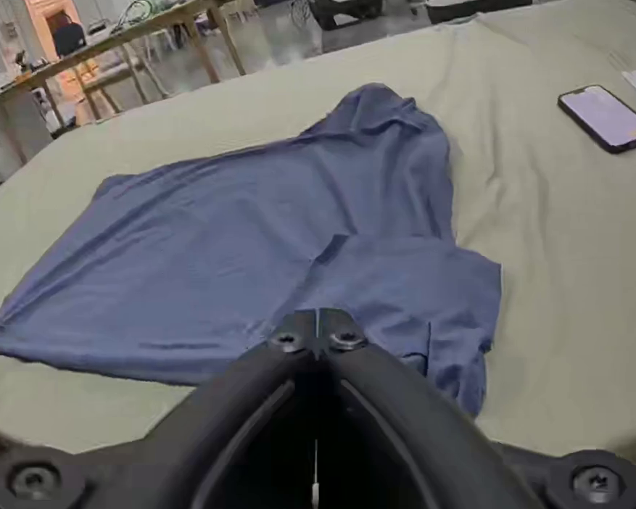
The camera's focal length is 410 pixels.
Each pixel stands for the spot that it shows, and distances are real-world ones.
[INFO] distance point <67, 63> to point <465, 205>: 234.3 cm.
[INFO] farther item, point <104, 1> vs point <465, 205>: Point <104, 1>.
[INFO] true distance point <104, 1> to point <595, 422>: 789.3 cm.
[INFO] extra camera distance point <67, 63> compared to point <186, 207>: 127.3 cm.
